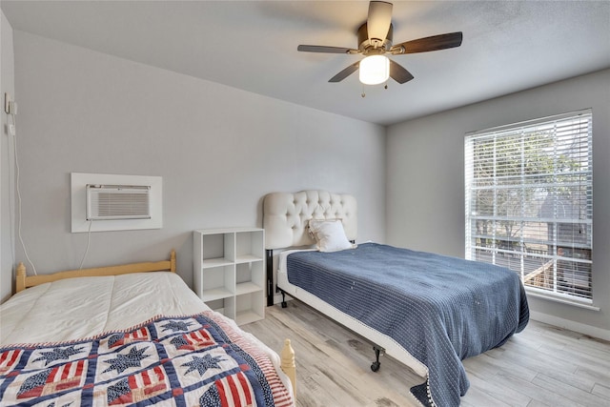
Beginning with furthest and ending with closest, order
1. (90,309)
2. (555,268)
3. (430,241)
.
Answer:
(430,241) > (555,268) > (90,309)

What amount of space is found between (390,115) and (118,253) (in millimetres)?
3610

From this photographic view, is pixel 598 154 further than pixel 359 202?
No

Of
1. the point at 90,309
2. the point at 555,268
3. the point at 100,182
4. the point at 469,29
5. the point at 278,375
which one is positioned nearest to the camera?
the point at 278,375

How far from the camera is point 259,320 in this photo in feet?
9.18

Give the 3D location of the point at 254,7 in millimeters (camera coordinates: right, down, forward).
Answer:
(-320, -1231, 1707)

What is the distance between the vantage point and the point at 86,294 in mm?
1736

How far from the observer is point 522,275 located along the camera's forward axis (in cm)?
303

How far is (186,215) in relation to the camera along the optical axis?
2.65 metres

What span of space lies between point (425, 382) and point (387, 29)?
222cm

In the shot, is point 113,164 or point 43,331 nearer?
point 43,331

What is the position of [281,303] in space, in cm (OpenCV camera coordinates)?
(-28, 118, 321)

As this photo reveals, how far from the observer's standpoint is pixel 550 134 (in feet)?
9.24

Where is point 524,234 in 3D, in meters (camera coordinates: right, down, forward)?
(2.42, 0.35, 3.00)

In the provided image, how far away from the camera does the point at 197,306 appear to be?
1636 millimetres

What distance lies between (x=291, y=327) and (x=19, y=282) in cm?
212

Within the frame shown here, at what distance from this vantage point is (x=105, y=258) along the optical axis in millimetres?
2260

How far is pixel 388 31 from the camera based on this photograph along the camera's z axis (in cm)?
170

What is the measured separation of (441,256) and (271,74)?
8.41ft

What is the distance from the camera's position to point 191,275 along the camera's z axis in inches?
105

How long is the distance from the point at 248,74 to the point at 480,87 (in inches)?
94.7

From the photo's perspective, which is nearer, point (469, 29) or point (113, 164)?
point (469, 29)

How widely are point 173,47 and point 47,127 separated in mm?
1132
